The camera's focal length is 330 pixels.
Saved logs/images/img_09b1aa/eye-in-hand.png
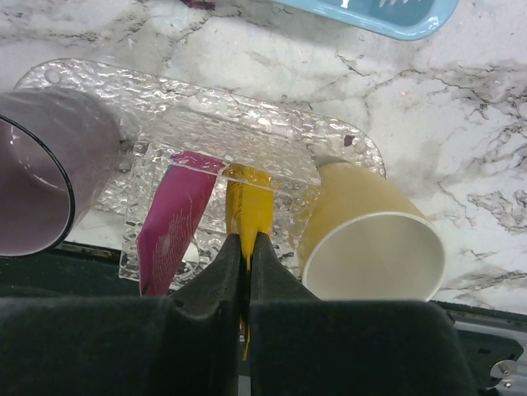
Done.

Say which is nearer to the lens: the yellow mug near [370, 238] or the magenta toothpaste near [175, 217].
Of the yellow mug near [370, 238] and the magenta toothpaste near [175, 217], the shallower in depth is the magenta toothpaste.
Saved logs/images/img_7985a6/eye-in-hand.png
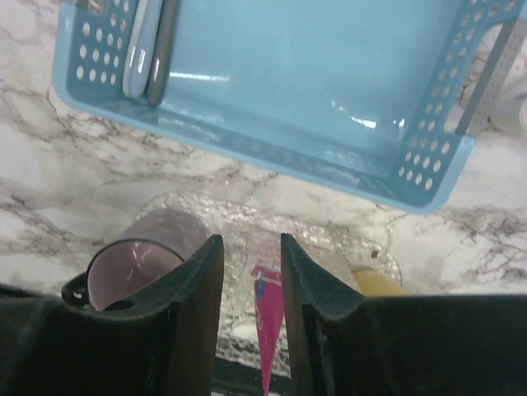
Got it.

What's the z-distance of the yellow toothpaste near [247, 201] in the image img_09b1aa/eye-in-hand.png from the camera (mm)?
Measured from the camera, the yellow toothpaste near [247, 201] in the image img_09b1aa/eye-in-hand.png is 155 mm away.
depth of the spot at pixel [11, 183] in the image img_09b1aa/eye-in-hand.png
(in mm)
From the lens, the spot at pixel [11, 183] in the image img_09b1aa/eye-in-hand.png is about 226 mm away.
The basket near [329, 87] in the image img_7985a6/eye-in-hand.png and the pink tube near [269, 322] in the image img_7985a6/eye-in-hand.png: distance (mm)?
The distance separating the basket near [329, 87] in the image img_7985a6/eye-in-hand.png and the pink tube near [269, 322] in the image img_7985a6/eye-in-hand.png is roughly 209 mm.
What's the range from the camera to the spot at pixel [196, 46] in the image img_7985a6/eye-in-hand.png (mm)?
Along the camera's viewing axis, the spot at pixel [196, 46] in the image img_7985a6/eye-in-hand.png is 292 mm out.
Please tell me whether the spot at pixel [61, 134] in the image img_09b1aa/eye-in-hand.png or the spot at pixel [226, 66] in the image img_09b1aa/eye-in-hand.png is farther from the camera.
Out of the spot at pixel [61, 134] in the image img_09b1aa/eye-in-hand.png and the spot at pixel [226, 66] in the image img_09b1aa/eye-in-hand.png, the one further from the camera is the spot at pixel [226, 66] in the image img_09b1aa/eye-in-hand.png.
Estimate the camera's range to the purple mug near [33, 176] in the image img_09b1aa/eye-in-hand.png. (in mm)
The scene depth at the purple mug near [33, 176] in the image img_09b1aa/eye-in-hand.png is 245 mm.
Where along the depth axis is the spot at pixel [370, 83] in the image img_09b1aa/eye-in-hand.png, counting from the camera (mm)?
The camera sees the spot at pixel [370, 83] in the image img_09b1aa/eye-in-hand.png at a depth of 238 mm.
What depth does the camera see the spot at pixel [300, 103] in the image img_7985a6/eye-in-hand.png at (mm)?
The spot at pixel [300, 103] in the image img_7985a6/eye-in-hand.png lies at roughly 304 mm from the camera.
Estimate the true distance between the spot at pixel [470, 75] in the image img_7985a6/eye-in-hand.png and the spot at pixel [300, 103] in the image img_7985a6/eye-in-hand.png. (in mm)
The estimated distance from the spot at pixel [300, 103] in the image img_7985a6/eye-in-hand.png to the spot at pixel [470, 75] in the image img_7985a6/eye-in-hand.png is 142 mm.
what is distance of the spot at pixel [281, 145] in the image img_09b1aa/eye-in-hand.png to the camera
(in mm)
In camera coordinates, the spot at pixel [281, 145] in the image img_09b1aa/eye-in-hand.png has a depth of 227 mm.
